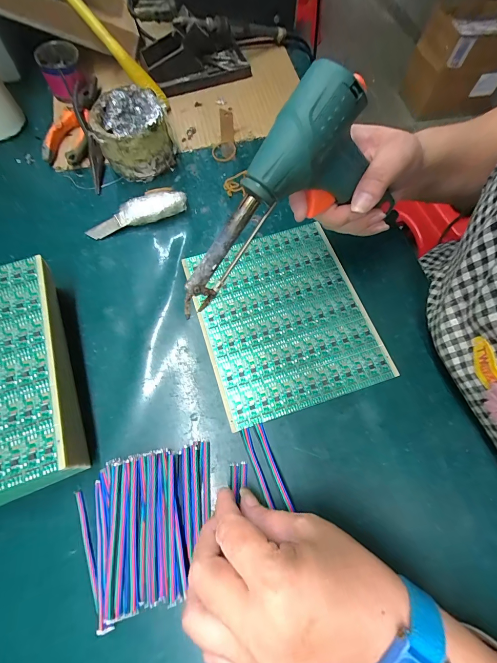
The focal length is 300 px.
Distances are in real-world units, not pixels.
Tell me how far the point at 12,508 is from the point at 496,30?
8.142 feet

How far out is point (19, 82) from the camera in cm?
43.2

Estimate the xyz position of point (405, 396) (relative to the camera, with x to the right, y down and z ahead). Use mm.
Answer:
(145, 60, 276)

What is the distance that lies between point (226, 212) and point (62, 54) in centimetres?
33.0

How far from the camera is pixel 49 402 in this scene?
0.765ft

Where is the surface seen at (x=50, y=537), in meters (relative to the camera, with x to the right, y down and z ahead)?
(-0.162, 0.169, 0.244)

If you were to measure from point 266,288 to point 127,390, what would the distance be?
0.172 meters

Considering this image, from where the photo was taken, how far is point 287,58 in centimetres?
48.6

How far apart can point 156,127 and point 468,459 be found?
45.7 centimetres

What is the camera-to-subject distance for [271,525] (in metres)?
0.198

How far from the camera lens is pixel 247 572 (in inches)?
6.10

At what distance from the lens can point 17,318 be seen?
0.852 feet

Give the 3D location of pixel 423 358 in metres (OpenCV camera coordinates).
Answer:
(0.169, 0.026, 0.288)

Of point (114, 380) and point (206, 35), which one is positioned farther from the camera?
point (206, 35)

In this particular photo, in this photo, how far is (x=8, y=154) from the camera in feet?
1.300

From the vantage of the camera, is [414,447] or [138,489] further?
[414,447]

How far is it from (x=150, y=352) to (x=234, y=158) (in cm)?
27.9

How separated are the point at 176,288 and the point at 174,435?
0.151 m

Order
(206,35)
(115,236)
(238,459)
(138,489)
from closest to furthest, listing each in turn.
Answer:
1. (138,489)
2. (238,459)
3. (115,236)
4. (206,35)

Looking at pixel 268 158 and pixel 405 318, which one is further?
pixel 405 318

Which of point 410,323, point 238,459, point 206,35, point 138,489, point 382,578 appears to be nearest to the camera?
point 382,578

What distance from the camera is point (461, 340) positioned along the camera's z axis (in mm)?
236

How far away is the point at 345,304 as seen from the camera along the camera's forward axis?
12.27 inches
